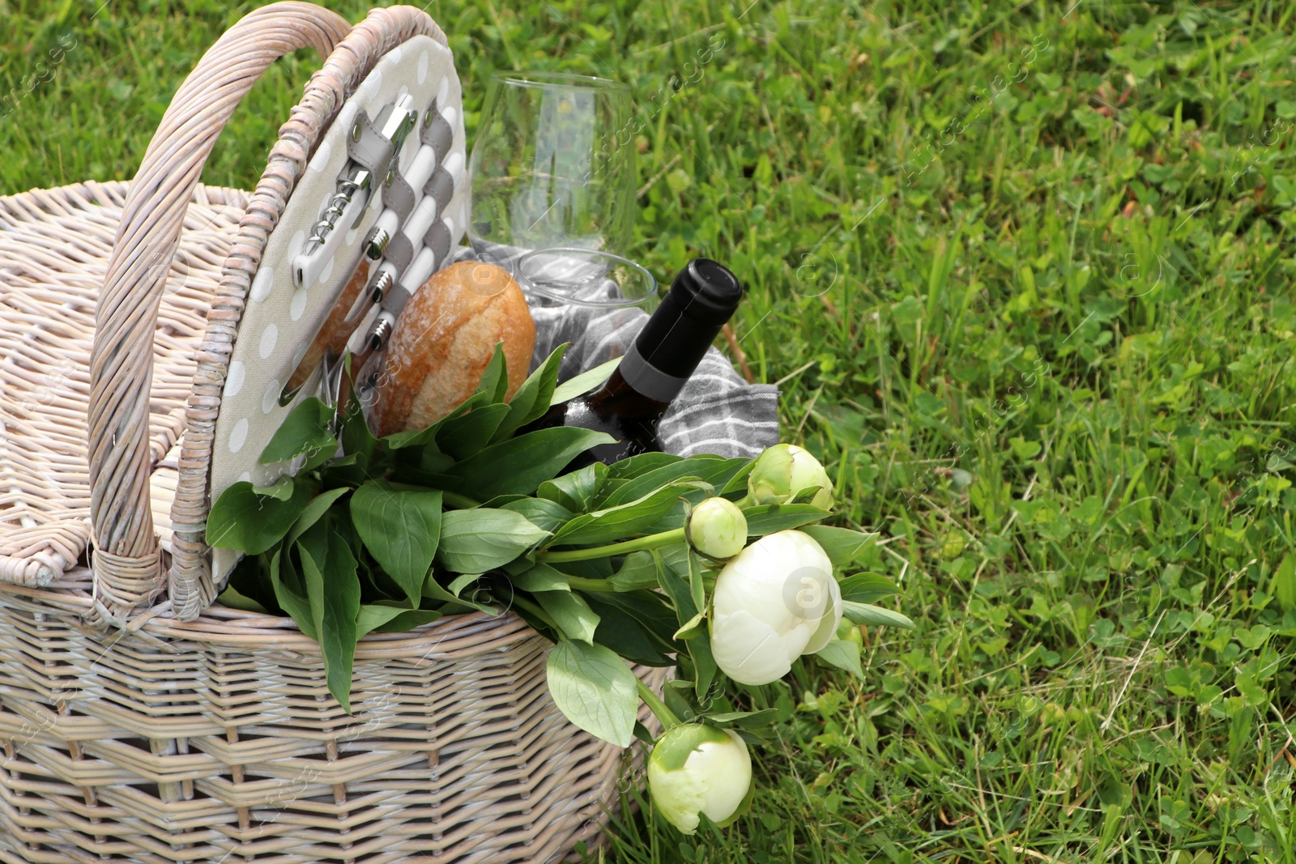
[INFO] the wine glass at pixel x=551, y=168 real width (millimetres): 100
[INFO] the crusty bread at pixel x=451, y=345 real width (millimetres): 72
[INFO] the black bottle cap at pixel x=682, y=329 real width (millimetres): 32
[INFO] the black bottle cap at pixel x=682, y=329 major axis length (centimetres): 7.5
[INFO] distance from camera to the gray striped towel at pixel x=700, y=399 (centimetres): 102.4
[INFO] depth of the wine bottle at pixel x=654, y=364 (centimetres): 86.6
